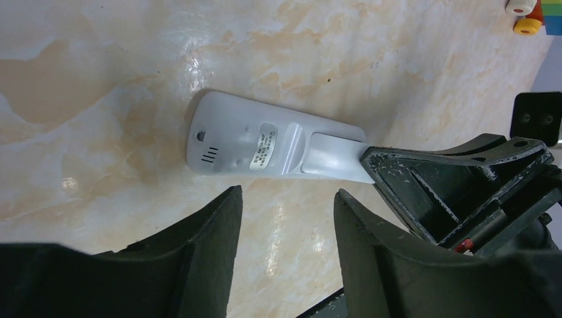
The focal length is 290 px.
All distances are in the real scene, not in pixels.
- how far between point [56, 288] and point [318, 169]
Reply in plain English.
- Around 16.8 cm, point to point.
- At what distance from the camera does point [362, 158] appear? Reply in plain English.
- The depth is 19.1 cm.
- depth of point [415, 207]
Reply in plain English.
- Depth: 19.5 cm.
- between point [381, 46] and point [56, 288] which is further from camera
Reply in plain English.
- Point [381, 46] is further.
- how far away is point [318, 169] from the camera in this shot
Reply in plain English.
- Depth: 19.6 cm.
